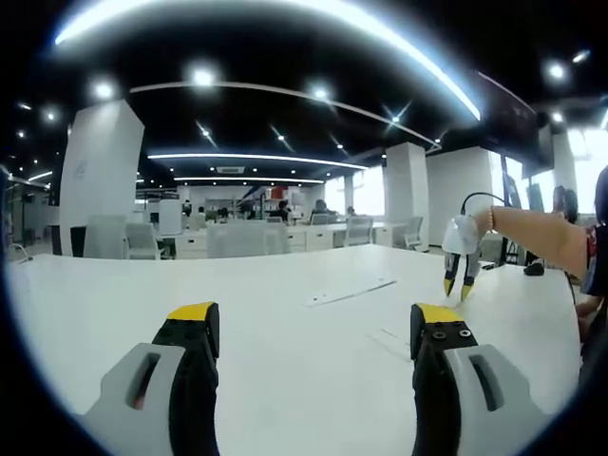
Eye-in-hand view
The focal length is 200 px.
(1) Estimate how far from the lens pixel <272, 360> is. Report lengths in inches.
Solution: 10.4 inches
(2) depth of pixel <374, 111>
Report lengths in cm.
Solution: 334.0 centimeters
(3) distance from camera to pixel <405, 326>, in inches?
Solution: 13.8 inches
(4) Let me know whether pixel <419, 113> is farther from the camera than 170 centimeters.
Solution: yes
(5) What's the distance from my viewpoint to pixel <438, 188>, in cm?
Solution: 474.0 centimeters
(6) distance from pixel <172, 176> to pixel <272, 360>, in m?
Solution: 6.815 meters
